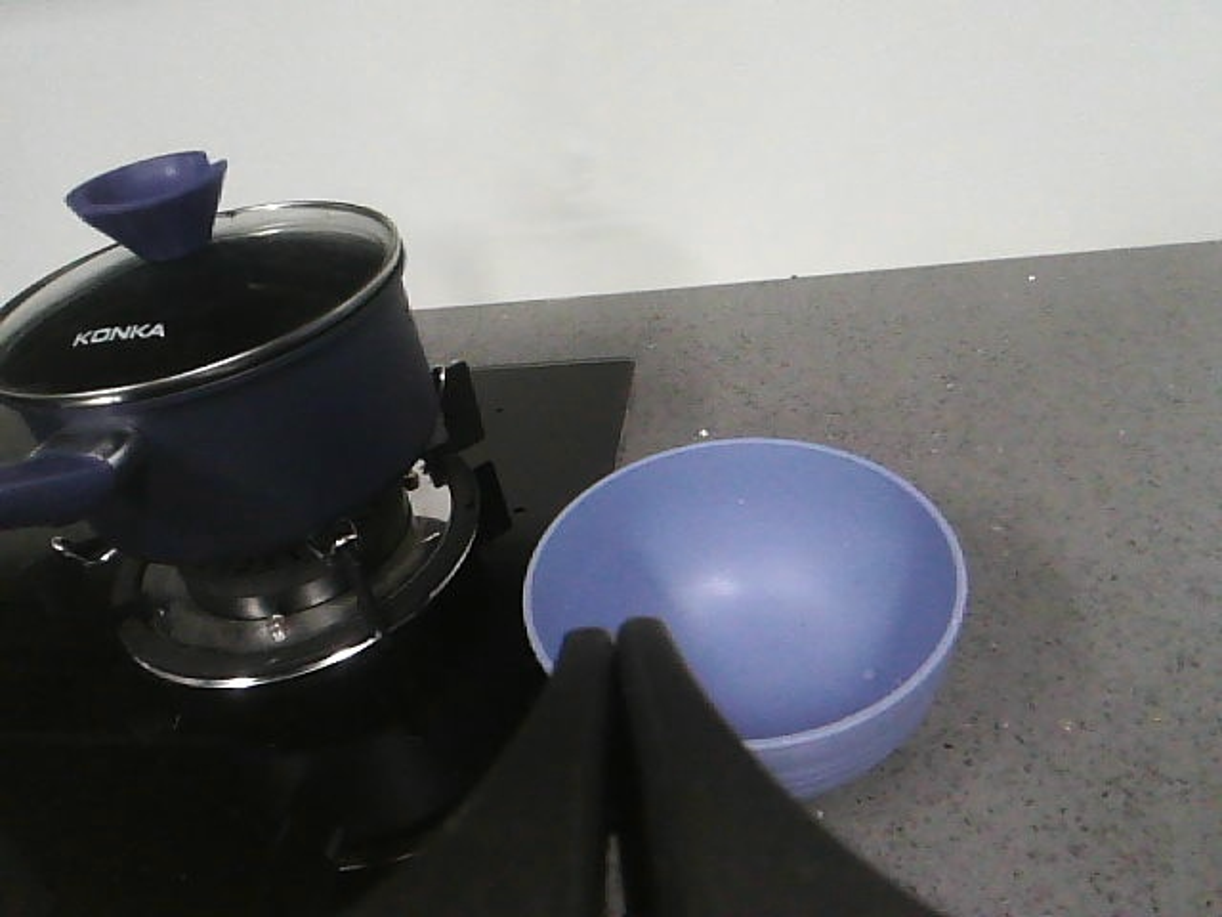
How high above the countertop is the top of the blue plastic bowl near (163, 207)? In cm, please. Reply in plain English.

Its top is 19.2 centimetres up.

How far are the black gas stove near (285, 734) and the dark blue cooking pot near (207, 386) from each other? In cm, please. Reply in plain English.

That's roughly 14.7 centimetres.

